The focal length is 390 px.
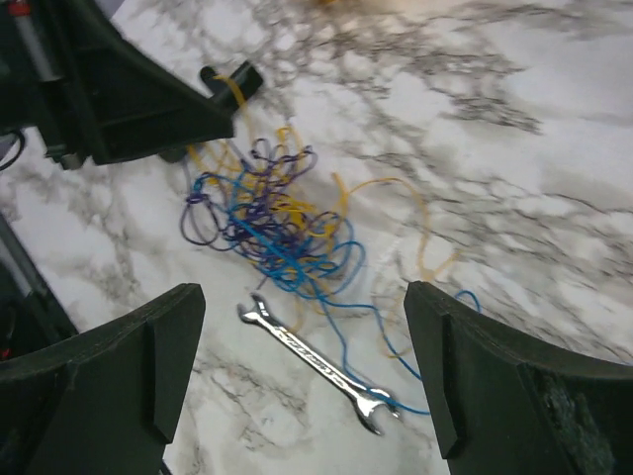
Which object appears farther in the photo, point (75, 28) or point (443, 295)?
point (75, 28)

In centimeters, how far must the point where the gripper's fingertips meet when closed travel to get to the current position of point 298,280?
15.8

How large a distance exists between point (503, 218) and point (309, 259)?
0.477ft

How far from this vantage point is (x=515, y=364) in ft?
0.229

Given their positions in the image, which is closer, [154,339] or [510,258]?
[154,339]

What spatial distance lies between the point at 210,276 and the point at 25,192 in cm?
32.3

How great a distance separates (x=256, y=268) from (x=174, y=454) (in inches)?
6.40

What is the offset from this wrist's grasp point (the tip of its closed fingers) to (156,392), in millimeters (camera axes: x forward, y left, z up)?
(-42, 39, -23)

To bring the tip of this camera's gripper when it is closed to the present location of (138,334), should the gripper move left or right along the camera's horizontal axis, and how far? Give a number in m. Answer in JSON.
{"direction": "left", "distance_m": 0.039}

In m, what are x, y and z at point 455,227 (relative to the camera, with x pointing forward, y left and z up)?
(0.279, -0.098, 0.009)

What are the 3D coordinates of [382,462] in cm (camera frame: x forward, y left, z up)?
(25.3, -4.2, -14.7)

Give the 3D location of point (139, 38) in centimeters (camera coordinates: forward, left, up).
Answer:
(48.8, 22.8, 25.6)

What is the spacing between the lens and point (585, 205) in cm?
25.2

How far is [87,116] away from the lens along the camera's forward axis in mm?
211

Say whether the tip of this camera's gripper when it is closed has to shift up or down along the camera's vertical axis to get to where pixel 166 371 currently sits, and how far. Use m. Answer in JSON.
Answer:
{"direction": "down", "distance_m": 0.019}

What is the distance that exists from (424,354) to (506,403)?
58 millimetres

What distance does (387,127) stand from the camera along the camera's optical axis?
32.2 cm

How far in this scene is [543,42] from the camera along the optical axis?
29.3cm

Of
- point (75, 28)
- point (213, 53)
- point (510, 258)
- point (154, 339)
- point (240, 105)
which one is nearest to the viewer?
point (154, 339)

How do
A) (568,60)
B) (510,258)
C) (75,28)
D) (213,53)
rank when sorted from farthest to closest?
(213,53) → (568,60) → (510,258) → (75,28)

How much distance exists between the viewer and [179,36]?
45.9 centimetres

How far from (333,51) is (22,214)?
1.387 ft

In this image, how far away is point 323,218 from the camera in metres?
0.319

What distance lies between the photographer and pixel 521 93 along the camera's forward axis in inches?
11.35

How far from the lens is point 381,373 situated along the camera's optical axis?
269 millimetres

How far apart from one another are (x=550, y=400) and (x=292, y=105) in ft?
1.140

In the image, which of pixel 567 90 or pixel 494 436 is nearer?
pixel 494 436
